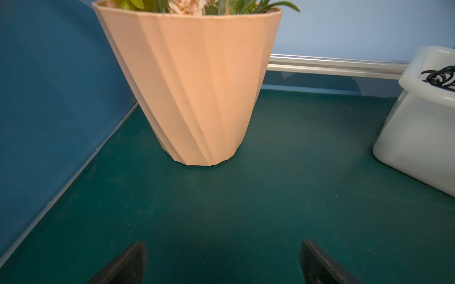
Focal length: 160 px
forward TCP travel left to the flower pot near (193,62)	7.8 cm
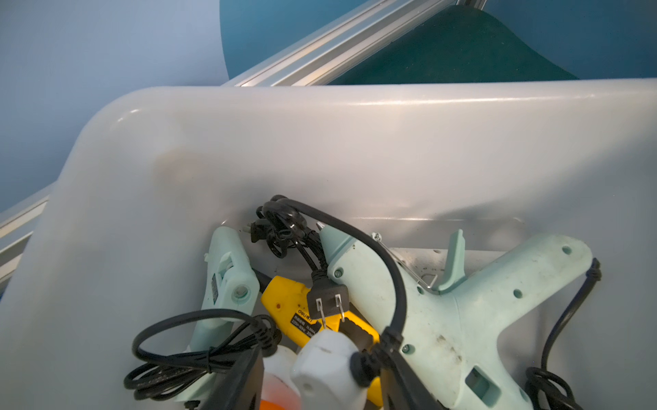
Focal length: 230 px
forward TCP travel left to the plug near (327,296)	4.8 cm
